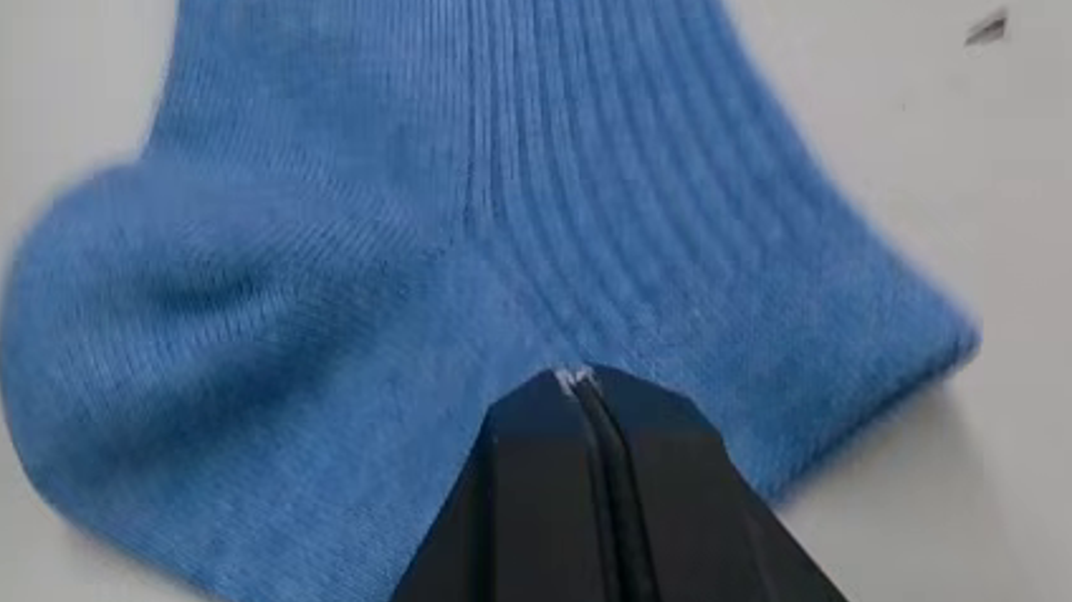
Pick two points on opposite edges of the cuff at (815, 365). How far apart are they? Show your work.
Physical span ≈ 2.1 cm
Edges: (750, 272), (861, 429)
Span in the image = sqrt((861 - 750)^2 + (429 - 272)^2) = 192 px
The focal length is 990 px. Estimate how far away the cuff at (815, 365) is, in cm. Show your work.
Distance = focal length * physical span / span in the image = 990 * 2.1 / 192 = 10.8 cm
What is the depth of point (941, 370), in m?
0.10
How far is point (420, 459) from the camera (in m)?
0.10
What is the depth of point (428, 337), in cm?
11.4
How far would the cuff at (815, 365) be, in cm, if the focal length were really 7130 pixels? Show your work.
Distance = focal length * physical span / span in the image = 7130 * 2.1 / 192 = 78.0 cm
